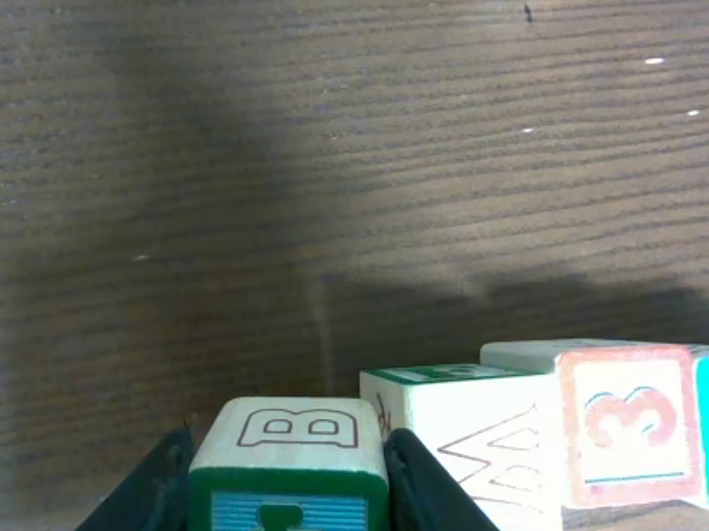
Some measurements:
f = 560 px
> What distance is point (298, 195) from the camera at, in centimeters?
About 13.2 cm
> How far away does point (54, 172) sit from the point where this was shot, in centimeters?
About 11.7 cm
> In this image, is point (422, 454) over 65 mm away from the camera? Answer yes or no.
Yes
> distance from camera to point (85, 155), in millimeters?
About 119 mm
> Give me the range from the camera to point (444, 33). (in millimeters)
About 147 mm
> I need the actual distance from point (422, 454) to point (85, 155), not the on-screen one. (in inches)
About 3.7 in
